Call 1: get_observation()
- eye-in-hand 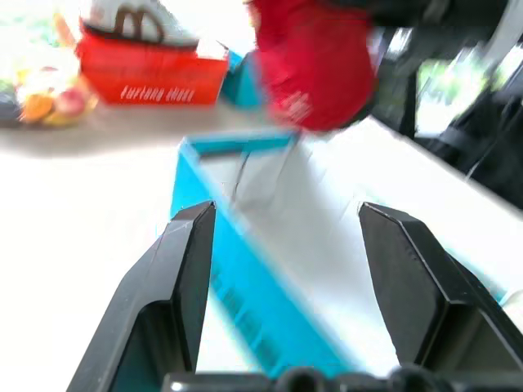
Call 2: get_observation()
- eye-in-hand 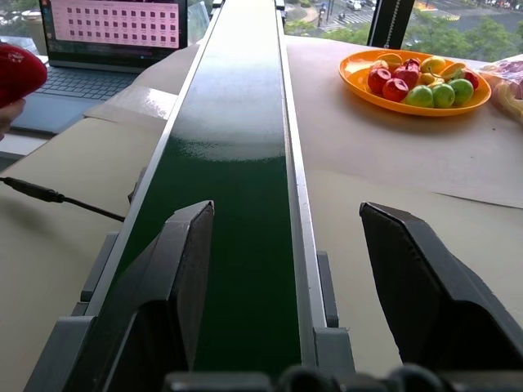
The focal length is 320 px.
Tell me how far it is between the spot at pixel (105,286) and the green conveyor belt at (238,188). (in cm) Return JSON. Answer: {"estimate_cm": 7.6}
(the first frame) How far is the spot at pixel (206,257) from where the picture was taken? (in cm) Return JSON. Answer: {"estimate_cm": 8.4}
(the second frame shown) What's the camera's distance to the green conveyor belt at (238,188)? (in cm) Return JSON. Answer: {"estimate_cm": 16.7}
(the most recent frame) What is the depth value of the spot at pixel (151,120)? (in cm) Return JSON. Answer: {"estimate_cm": 37.8}
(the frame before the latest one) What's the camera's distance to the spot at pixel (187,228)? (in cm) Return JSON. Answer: {"estimate_cm": 7.4}
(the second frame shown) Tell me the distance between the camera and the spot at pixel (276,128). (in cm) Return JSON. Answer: {"estimate_cm": 20.3}
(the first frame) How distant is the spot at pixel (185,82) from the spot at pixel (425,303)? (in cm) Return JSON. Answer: {"estimate_cm": 29.8}
